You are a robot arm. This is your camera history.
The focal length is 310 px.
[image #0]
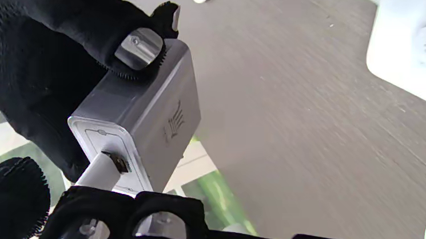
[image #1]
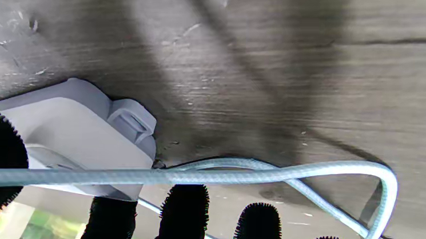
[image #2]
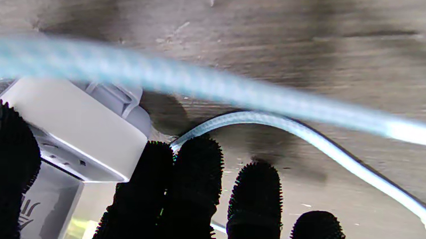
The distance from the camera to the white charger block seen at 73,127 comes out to four inches.
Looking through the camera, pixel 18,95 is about three inches away.
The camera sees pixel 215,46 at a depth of three inches.
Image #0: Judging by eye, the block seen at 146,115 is five inches from the camera.
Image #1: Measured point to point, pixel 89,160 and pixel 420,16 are three inches apart.
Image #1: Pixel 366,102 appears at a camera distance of three inches.
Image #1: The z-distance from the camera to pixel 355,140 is four inches.
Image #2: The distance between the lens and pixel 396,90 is three inches.
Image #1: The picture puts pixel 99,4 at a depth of three inches.
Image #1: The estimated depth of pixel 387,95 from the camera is three inches.
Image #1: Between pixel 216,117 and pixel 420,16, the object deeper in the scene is pixel 216,117.
